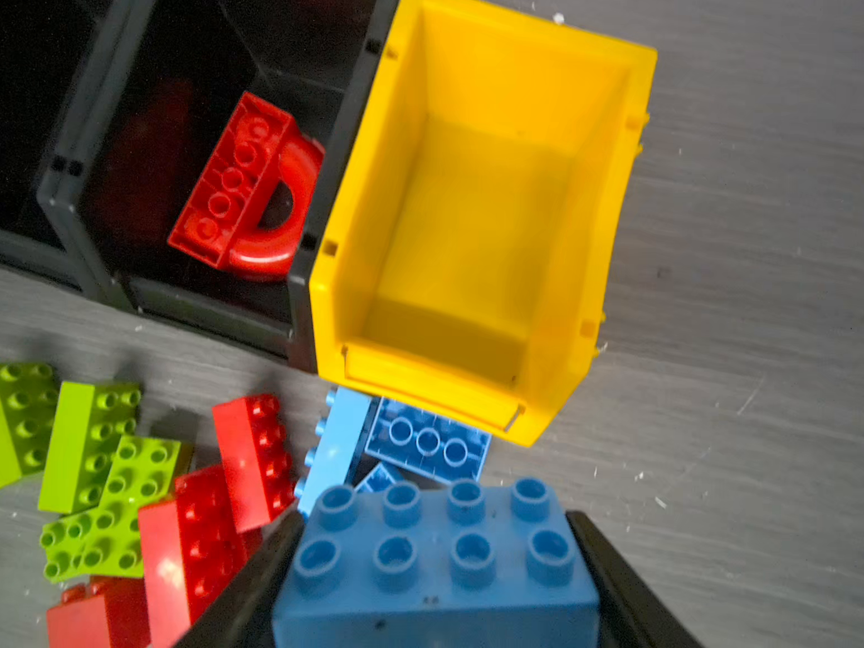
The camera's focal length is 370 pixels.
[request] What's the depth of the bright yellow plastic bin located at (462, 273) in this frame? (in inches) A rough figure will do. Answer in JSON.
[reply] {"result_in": 9}
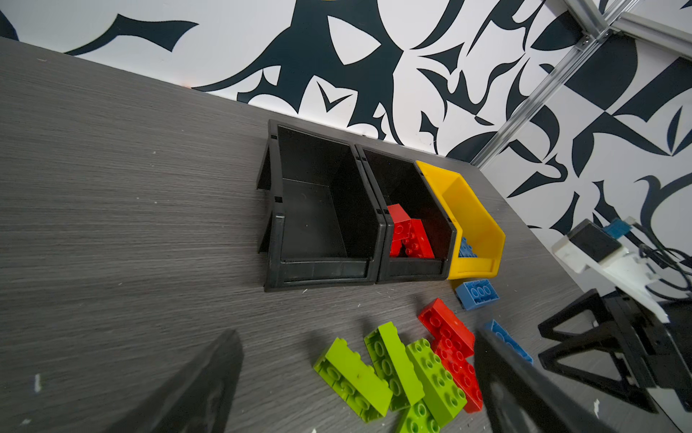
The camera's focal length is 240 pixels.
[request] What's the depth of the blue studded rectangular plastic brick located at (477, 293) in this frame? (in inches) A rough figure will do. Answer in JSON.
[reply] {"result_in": 14}
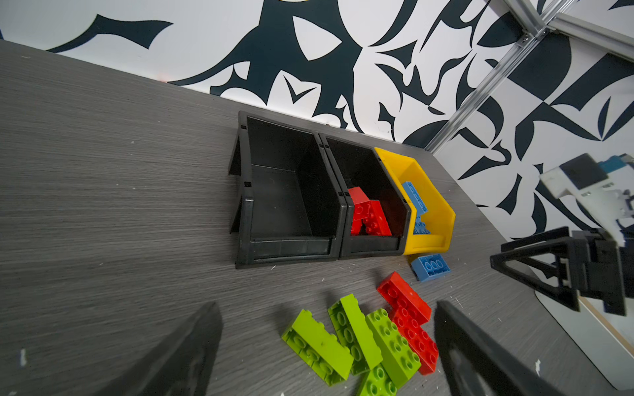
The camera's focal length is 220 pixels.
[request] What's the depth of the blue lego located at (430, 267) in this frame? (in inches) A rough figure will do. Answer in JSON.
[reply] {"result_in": 14}
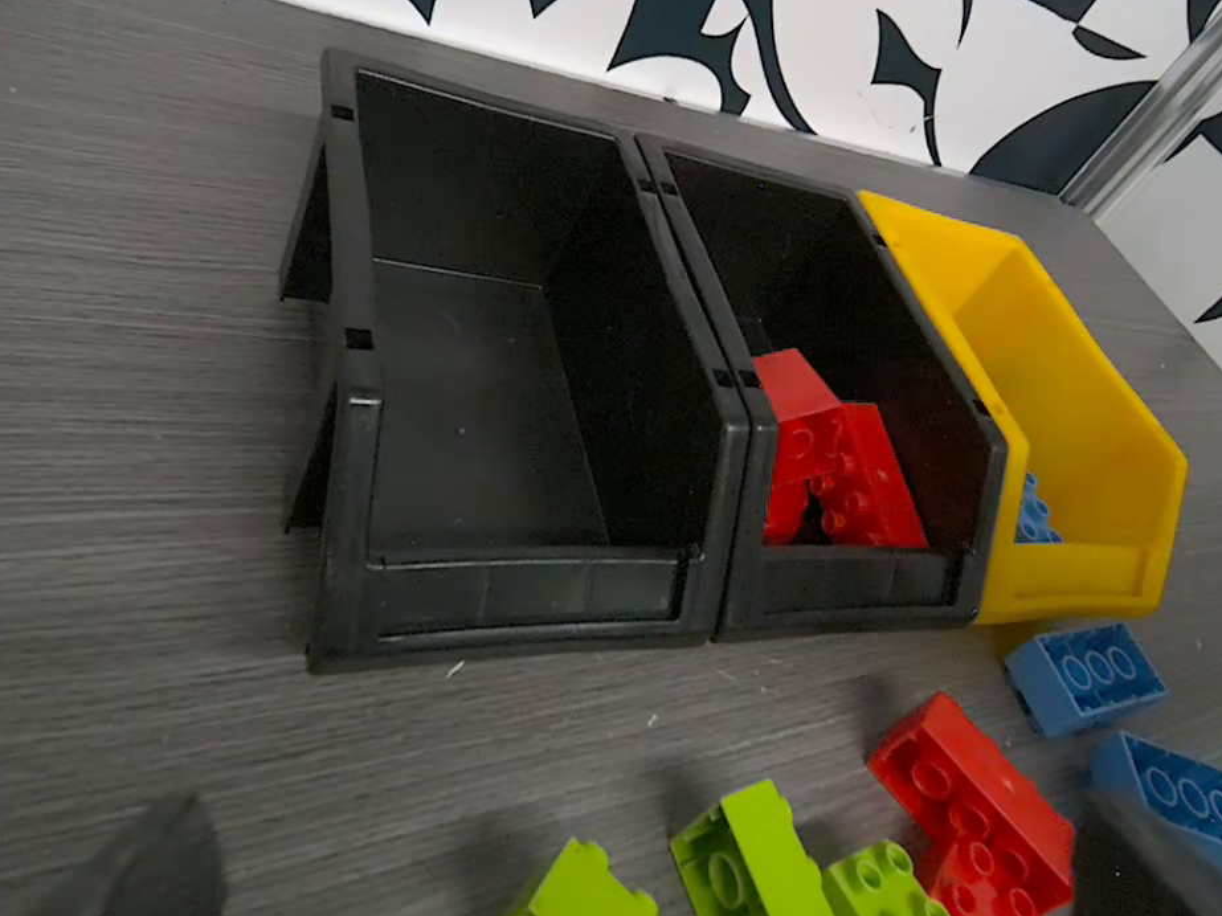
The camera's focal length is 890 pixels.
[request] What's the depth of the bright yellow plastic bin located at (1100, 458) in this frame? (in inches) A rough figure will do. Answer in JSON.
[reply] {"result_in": 16}
